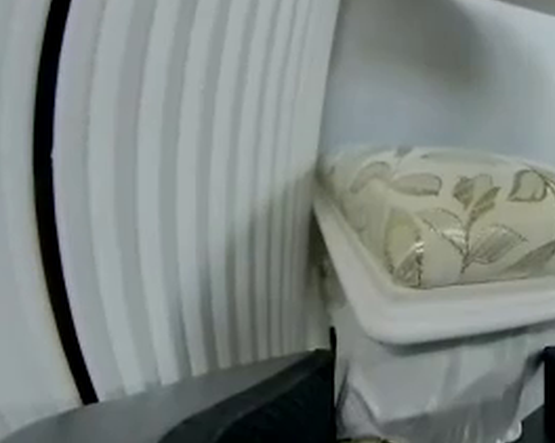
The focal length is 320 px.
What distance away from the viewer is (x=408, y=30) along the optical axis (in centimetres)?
46.5

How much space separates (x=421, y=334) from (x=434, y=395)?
2.3cm

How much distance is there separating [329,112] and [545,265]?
0.486 m

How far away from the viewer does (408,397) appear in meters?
0.072

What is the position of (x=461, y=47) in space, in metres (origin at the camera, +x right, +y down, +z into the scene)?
(0.310, -0.331, 0.467)

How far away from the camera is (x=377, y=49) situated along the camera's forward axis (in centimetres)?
47.8

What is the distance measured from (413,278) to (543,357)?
47 mm

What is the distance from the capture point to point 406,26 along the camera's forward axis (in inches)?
18.21

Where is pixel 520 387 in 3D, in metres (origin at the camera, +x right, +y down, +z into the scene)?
(0.063, 0.051, 0.067)

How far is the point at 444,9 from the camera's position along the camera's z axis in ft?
1.460

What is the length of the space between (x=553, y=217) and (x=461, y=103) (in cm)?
56.0

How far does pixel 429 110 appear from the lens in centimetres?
50.9

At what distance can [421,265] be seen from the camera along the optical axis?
0.066 m

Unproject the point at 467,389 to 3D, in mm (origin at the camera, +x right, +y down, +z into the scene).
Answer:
(46, 47, 69)

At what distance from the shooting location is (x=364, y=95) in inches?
19.77

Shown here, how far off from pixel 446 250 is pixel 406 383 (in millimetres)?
36

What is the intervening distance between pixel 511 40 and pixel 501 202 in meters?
0.649

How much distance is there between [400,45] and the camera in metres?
0.475
